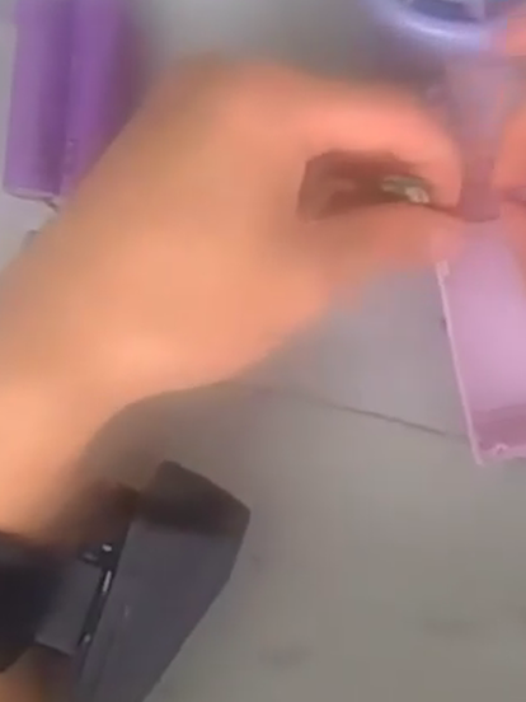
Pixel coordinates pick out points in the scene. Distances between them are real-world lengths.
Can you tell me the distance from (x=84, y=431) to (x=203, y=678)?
10.8 centimetres

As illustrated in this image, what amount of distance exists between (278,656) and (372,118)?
6.28 inches

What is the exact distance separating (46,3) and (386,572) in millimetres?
201

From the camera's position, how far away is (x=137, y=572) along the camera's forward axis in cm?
24.4

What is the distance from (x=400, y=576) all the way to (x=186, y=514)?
0.074 metres

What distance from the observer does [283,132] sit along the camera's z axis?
216 mm

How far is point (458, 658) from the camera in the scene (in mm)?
281

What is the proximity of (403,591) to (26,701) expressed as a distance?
0.110 metres

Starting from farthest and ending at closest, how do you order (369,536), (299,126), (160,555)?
(369,536) > (160,555) > (299,126)

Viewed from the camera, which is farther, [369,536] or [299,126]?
[369,536]

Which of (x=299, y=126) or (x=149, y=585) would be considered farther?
(x=149, y=585)

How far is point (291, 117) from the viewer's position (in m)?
0.216

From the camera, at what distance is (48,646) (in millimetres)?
249

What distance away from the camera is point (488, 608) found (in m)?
0.279

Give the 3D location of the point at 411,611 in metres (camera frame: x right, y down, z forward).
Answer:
(0.043, 0.075, 0.284)

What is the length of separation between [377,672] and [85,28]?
210mm

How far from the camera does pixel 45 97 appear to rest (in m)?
0.280

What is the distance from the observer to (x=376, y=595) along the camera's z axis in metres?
0.286

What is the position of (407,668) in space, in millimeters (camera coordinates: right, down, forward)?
(41, 91, 284)

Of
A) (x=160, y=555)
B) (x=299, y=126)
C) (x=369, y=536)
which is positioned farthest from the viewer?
(x=369, y=536)

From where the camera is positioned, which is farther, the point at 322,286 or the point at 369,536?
the point at 369,536

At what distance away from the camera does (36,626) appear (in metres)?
0.245

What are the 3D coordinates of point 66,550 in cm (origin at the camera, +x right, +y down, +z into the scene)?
(-5.0, 5.0, 24.1)
